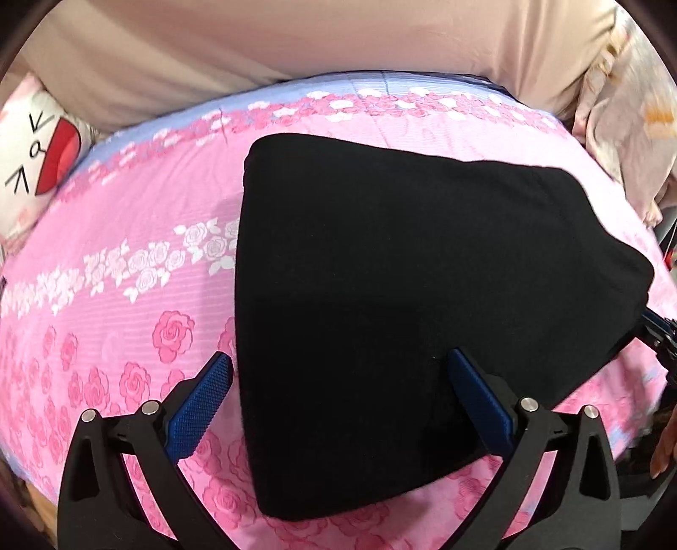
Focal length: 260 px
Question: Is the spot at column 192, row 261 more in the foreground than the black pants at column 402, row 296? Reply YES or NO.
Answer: NO

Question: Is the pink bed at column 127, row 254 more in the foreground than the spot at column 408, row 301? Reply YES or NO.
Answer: NO

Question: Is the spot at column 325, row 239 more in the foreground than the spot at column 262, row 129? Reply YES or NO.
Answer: YES

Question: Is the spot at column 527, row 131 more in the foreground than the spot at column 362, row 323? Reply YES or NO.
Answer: NO

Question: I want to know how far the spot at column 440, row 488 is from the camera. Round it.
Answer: 0.09 metres

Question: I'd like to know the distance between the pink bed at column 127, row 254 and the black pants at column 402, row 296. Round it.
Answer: 0.24 metres

